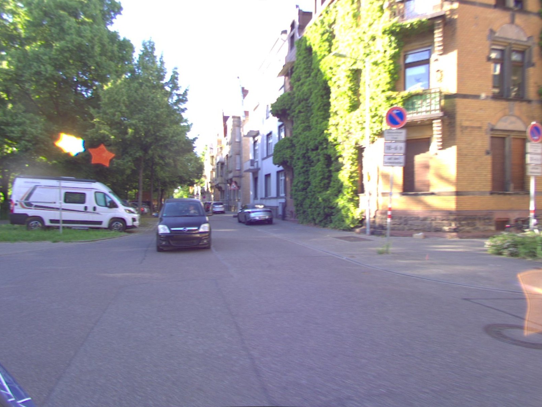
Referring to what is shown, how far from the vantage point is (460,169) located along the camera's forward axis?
1250 centimetres

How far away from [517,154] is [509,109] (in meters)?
1.73

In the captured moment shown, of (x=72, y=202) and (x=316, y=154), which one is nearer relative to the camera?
(x=72, y=202)

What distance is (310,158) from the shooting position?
64.7 ft

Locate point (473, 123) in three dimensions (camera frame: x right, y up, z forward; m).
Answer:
(7.45, 2.86, 12.60)

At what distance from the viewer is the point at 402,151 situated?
9470 mm

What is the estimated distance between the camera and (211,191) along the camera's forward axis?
73696 millimetres

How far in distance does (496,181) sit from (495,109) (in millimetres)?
2620

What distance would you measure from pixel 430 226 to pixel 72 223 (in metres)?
15.6

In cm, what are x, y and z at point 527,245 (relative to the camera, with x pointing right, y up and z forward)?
(666, -105, 892)

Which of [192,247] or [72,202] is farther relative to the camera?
[72,202]

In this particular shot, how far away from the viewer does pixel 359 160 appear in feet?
51.3

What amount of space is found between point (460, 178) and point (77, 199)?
1637 cm

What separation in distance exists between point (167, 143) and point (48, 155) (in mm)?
7866

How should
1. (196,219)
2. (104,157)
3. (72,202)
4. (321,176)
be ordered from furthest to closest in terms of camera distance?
1. (104,157)
2. (321,176)
3. (72,202)
4. (196,219)

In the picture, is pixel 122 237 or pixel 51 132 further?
pixel 51 132

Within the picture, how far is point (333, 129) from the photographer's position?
1644 centimetres

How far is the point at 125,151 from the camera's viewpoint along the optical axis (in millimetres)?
19938

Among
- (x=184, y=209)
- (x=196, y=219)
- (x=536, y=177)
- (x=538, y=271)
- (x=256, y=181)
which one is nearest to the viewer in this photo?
(x=538, y=271)

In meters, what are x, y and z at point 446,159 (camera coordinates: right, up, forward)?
(6.47, 1.56, 12.59)

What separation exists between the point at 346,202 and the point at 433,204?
386 cm

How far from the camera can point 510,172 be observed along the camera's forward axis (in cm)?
1331

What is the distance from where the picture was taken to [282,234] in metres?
14.1
